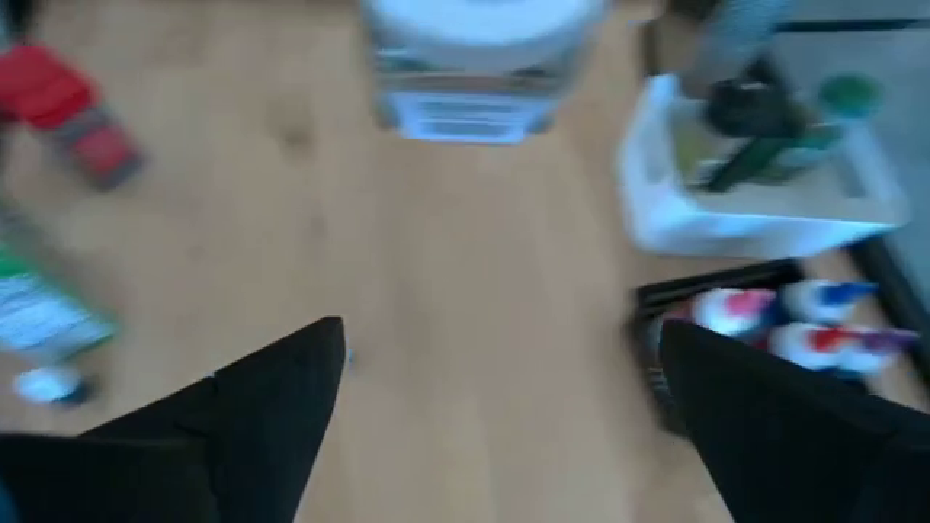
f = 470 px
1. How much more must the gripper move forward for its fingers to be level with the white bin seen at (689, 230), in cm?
26 centimetres
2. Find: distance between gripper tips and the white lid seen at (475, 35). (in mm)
66 millimetres
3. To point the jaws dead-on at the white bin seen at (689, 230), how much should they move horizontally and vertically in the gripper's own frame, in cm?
right 17 centimetres and down 5 centimetres
